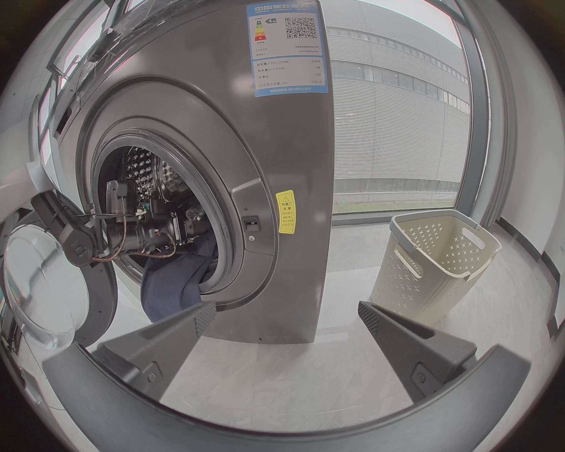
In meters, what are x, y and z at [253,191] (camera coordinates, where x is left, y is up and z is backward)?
(0.033, 0.039, -0.170)

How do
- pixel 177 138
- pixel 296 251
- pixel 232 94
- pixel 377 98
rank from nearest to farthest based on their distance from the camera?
pixel 232 94, pixel 177 138, pixel 296 251, pixel 377 98

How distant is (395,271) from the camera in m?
0.370

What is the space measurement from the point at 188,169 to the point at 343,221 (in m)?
1.015

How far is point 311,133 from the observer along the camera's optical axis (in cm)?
13.3

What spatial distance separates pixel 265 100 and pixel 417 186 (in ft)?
4.472

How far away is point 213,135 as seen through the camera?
138 millimetres

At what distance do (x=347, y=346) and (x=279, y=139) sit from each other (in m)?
0.587

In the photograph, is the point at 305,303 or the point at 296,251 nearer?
the point at 296,251

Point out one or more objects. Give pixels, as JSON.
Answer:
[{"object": "basket", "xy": [435, 259]}, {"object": "open door", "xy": [48, 289]}]

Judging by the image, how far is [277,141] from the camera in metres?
0.139

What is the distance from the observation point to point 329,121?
0.413 feet

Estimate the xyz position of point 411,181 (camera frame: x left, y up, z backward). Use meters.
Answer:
(-0.974, 0.336, -0.925)

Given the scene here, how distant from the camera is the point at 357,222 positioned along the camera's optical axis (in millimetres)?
1021

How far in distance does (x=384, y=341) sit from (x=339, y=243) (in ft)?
2.789

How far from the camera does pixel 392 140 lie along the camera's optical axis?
0.771 m

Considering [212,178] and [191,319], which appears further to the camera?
[212,178]

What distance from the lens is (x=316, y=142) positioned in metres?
0.137
